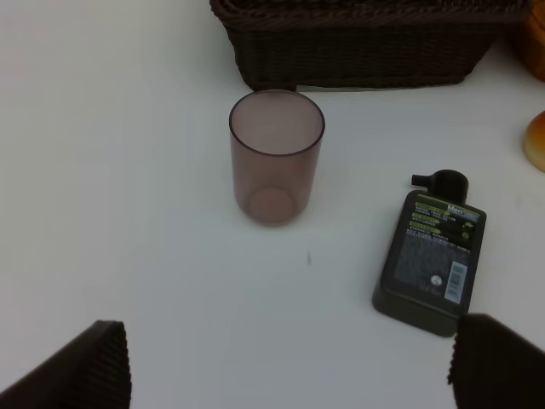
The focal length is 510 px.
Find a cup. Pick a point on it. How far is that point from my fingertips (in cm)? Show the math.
Where the fingertips would meet: pixel (291, 334), depth ≈ 12.4 cm
Cup: pixel (276, 158), depth ≈ 35.4 cm
Ahead = object depth − fingertip depth = 35.4 − 12.4 = 23.0 cm
Right of the fingertips ≈ -0.4 cm
Down from the fingertips ≈ -6.5 cm
Straight-line distance = √(ahead² + right² + down²) = √(23.0² + (-0.4)² + (-6.5)²) = 23.9 cm
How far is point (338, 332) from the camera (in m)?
0.387
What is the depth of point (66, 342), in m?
0.373
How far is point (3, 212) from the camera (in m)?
0.430
